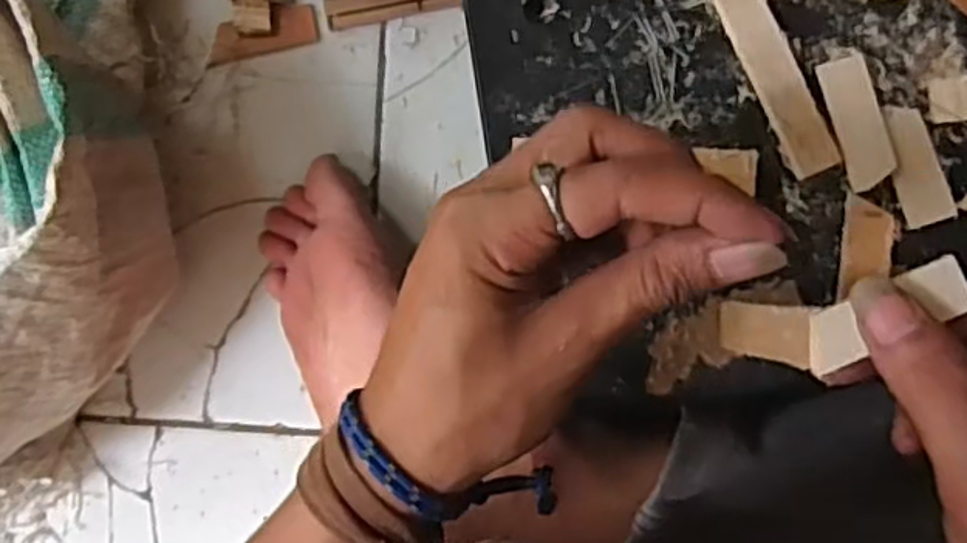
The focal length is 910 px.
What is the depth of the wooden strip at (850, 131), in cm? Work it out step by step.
Edge pixels: (837, 56), (877, 187)
Real size ≈ 5.5 cm
Size in pixels = sqrt((877 - 837)^2 + (187 - 56)^2) = 137 px
Distance = focal length * real size / size in pixels = 910 * 5.5 / 137 = 36.5 cm
